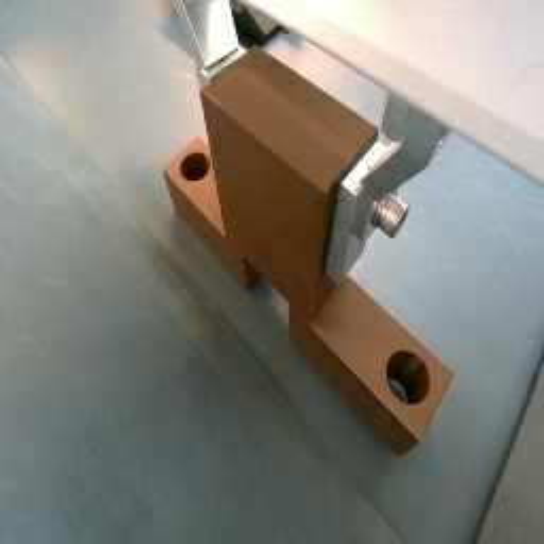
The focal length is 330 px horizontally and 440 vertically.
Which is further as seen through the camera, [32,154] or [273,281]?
[32,154]

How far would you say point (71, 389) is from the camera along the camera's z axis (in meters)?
0.11

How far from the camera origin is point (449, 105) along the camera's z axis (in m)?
0.06

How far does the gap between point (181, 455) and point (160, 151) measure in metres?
0.19

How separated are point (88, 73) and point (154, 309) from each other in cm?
22.7

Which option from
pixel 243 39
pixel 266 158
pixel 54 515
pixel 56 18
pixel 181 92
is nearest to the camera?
pixel 54 515

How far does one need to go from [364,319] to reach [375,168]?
0.08m

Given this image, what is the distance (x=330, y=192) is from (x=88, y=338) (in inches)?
3.98

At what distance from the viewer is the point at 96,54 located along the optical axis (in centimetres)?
30.8

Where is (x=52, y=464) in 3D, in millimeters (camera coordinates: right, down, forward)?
(-61, 41, 93)

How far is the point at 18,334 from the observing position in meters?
0.12

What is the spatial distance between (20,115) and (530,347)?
1.142 feet

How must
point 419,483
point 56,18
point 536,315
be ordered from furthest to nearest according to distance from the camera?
1. point 56,18
2. point 536,315
3. point 419,483

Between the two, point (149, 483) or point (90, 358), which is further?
point (90, 358)

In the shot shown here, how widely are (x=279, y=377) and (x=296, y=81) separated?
0.12 m

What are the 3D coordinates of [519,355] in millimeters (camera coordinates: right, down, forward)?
(146, 36, 188)

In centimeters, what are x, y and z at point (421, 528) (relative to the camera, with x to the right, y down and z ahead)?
(7.4, 9.2, 15.6)

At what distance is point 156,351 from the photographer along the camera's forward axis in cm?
14.3

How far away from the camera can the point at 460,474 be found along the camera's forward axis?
0.17m

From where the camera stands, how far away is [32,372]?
0.11 m

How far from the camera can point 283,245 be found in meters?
0.14

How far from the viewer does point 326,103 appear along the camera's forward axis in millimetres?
122

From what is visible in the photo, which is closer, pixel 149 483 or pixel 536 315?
pixel 149 483
